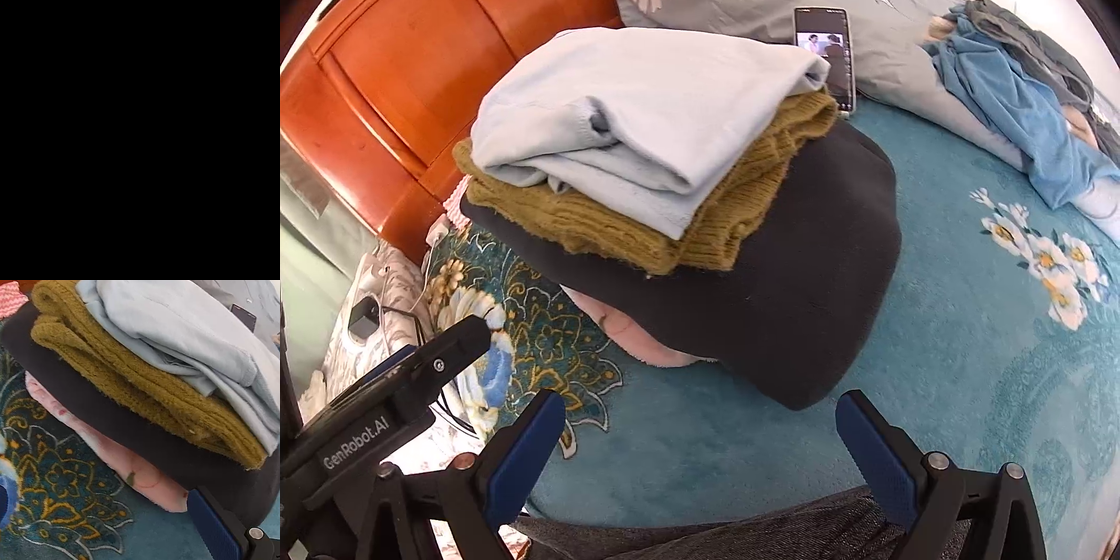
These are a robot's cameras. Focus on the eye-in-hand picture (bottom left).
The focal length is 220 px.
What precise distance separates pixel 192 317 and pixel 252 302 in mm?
871

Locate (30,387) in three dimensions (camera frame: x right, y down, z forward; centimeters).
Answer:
(-14.9, -4.6, 26.8)

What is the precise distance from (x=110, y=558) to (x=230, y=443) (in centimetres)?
16.6

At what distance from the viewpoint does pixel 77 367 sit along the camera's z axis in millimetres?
192

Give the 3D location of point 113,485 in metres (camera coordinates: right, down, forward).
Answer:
(-0.029, 0.076, 0.246)

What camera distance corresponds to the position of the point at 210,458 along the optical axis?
0.205 metres

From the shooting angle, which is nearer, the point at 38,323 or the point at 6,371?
the point at 38,323

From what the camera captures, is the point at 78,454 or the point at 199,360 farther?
the point at 78,454

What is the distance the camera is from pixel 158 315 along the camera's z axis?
15.4 cm

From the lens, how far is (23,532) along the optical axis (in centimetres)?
18.1

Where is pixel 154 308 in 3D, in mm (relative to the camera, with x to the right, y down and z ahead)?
(15, -88, 156)

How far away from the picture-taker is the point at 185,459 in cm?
20.7

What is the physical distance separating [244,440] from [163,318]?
11.5 cm

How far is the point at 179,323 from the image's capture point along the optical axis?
6.09 inches

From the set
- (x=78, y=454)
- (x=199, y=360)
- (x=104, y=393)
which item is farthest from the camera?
(x=78, y=454)

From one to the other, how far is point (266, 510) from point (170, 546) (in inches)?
4.75

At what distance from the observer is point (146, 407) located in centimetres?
19.2

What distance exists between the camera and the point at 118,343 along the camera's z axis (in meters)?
0.165

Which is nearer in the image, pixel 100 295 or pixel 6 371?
pixel 100 295

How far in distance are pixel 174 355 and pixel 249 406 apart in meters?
0.075

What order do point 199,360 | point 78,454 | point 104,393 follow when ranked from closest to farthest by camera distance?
point 199,360 < point 104,393 < point 78,454

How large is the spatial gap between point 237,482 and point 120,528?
0.136 metres

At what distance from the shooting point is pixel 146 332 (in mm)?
150
